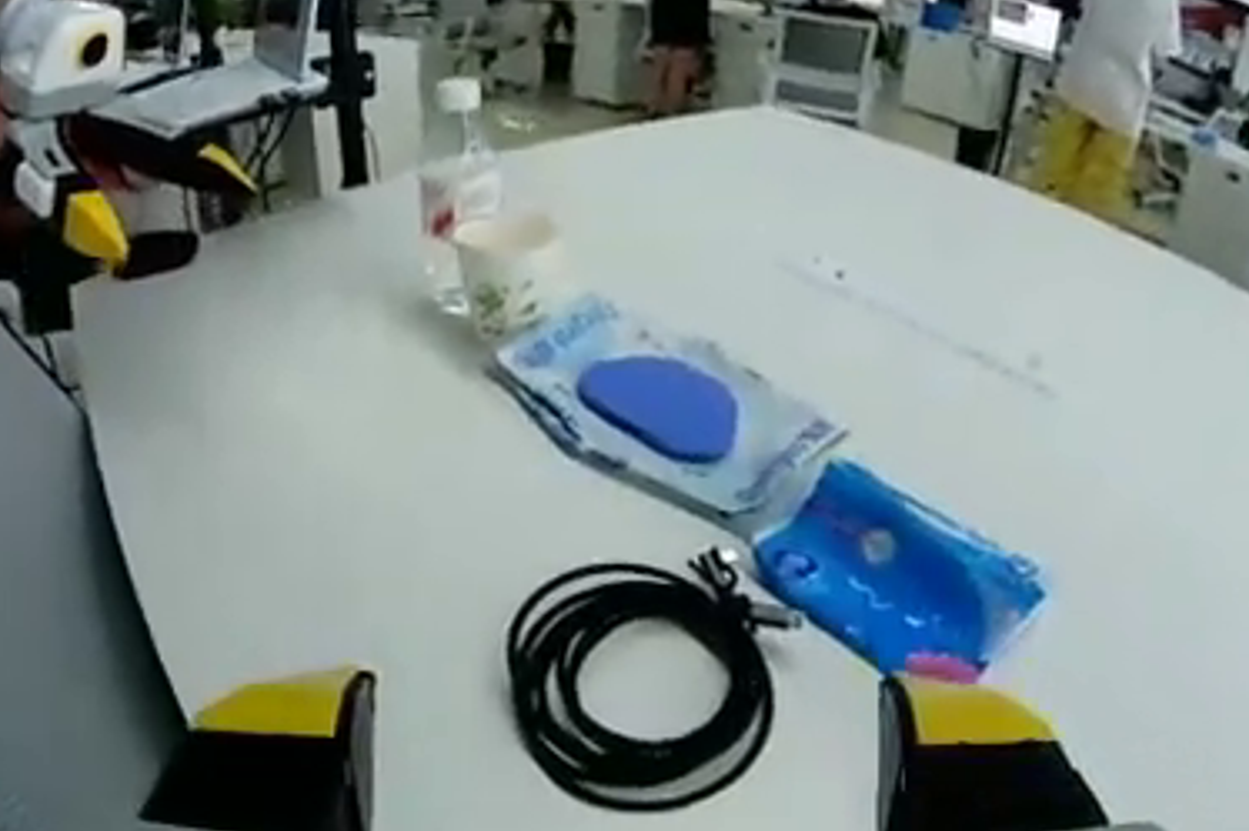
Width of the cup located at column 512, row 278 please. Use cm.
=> 6.8 centimetres
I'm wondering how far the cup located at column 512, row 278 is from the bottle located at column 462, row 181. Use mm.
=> 86 millimetres
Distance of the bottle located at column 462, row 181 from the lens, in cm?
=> 47.8 centimetres
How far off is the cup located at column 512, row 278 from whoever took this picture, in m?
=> 0.459 metres
